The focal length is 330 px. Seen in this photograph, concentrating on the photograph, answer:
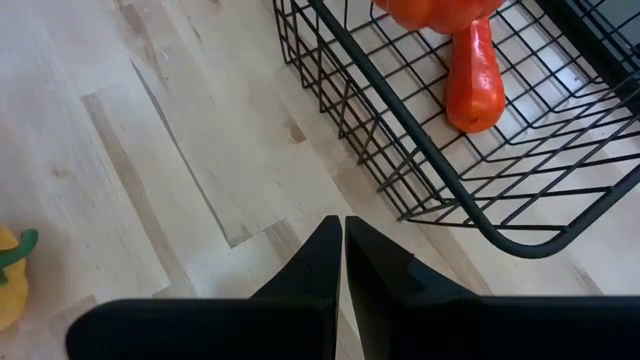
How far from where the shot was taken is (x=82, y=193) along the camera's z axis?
223 millimetres

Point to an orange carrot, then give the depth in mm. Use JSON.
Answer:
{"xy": [472, 85], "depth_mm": 239}

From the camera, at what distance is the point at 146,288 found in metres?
0.211

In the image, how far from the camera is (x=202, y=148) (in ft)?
0.790

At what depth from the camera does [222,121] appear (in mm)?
248

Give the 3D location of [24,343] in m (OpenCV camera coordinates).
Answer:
(-0.178, 0.100, 0.196)

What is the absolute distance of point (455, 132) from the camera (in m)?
0.267

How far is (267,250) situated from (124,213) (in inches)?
3.98

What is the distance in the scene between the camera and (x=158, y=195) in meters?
0.228

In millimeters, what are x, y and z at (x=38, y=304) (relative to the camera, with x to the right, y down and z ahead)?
(-175, 79, 202)

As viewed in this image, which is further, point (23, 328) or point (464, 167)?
point (464, 167)

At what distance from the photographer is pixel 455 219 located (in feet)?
0.805

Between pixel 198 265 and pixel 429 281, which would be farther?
pixel 198 265

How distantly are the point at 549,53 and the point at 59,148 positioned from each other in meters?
0.415

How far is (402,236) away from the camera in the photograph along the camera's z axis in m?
0.239

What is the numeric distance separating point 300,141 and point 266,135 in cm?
2.6

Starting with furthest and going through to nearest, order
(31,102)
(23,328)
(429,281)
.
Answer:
(31,102) → (23,328) → (429,281)

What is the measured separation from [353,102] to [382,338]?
21.8 cm
